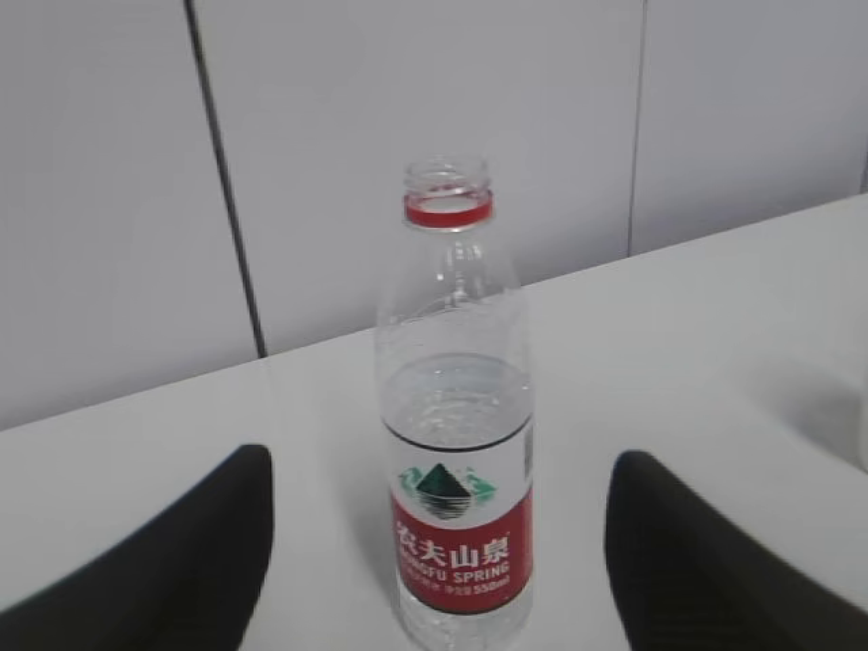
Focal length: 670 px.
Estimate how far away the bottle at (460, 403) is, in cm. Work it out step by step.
Real span ≈ 5.6 cm
Endpoints: (380, 409), (533, 398)
Span in pixels = √((533 − 380)² + (409 − 398)²) = 153 px
Distance from the camera = focal length × real span ÷ span in pixels = 670 × 5.6 ÷ 153 = 24.5 cm
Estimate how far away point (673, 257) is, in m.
0.625
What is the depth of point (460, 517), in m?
0.243
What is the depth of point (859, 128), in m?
0.721
